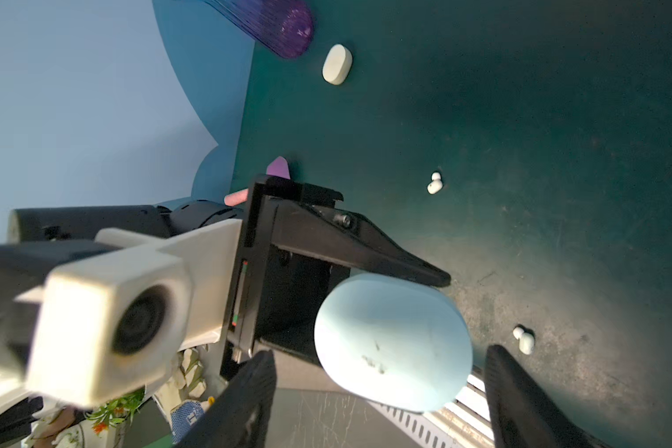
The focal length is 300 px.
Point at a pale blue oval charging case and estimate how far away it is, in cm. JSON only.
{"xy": [394, 344], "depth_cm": 10.8}
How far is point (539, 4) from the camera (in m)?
0.359
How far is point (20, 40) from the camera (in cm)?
43.6
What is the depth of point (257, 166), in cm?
65.4
